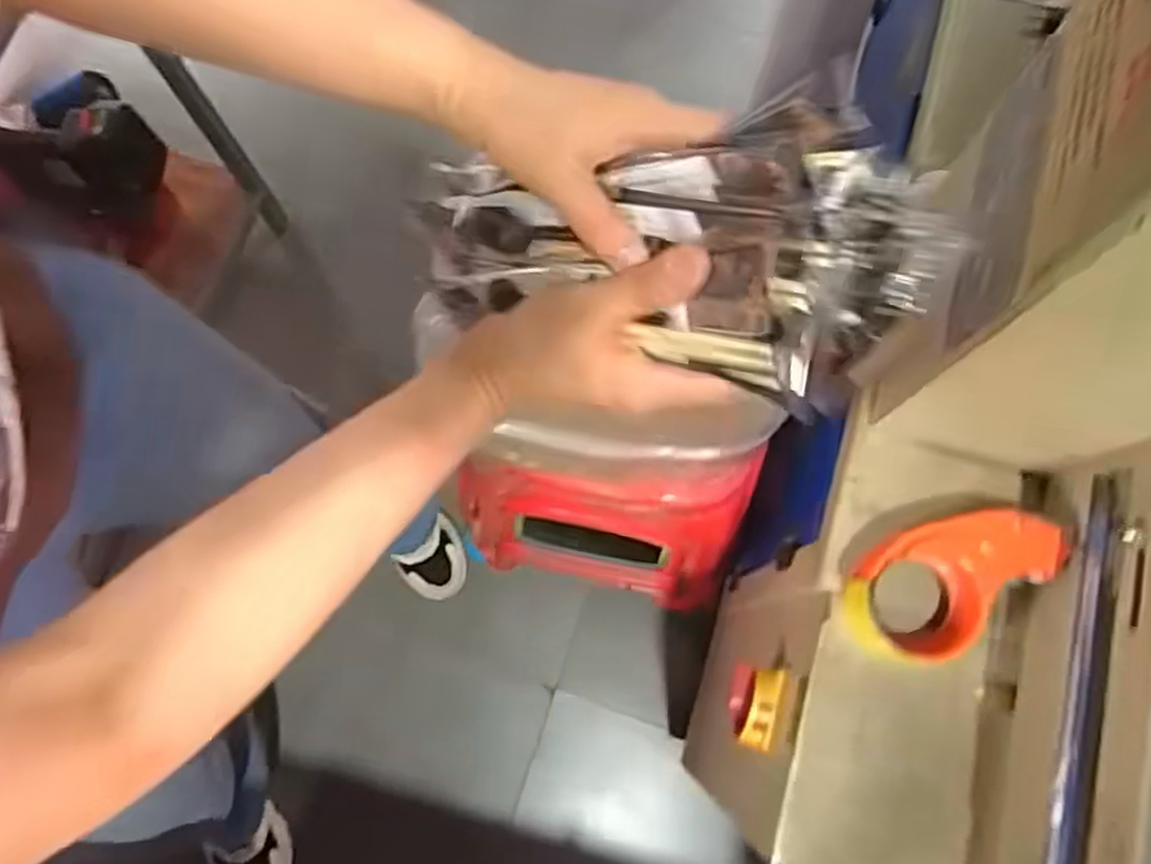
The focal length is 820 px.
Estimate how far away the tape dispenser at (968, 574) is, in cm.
59.7
